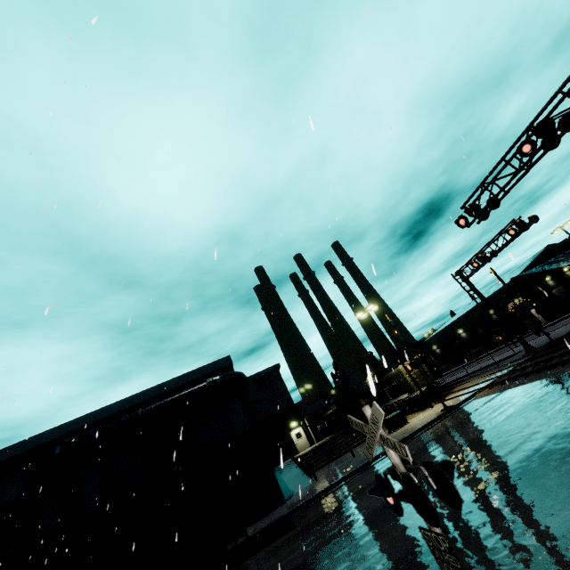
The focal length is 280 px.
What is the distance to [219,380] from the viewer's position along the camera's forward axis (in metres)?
21.4

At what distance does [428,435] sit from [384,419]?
738 centimetres

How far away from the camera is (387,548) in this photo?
7180mm

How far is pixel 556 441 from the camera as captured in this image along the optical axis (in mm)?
7828

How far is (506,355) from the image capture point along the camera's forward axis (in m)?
31.6

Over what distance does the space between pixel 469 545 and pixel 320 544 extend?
19.6 feet

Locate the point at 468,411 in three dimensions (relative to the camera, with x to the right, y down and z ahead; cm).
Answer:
(1081, 746, 1675)

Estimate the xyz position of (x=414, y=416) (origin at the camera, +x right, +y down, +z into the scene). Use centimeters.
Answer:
(1176, 1192, 2586)

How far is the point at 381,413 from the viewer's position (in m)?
2.79

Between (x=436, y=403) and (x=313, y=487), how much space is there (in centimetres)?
1301

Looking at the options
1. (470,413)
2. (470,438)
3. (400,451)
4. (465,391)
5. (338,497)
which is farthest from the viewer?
(465,391)

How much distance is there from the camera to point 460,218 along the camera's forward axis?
14805 mm

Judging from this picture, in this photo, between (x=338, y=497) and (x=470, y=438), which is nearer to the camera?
(x=470, y=438)

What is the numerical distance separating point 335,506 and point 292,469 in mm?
13248

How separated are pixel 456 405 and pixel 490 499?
47.6 feet

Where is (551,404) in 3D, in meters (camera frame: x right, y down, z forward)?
(9.99, 4.49, 10.67)

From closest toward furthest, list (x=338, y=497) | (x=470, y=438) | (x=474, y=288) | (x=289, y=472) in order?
(x=470, y=438) < (x=338, y=497) < (x=289, y=472) < (x=474, y=288)

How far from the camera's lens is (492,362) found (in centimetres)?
3281

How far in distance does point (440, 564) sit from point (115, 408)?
75.2ft

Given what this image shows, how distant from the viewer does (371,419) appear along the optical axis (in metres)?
3.03

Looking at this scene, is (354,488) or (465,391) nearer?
(354,488)

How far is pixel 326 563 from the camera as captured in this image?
815 cm

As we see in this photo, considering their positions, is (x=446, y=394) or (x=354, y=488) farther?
(x=446, y=394)
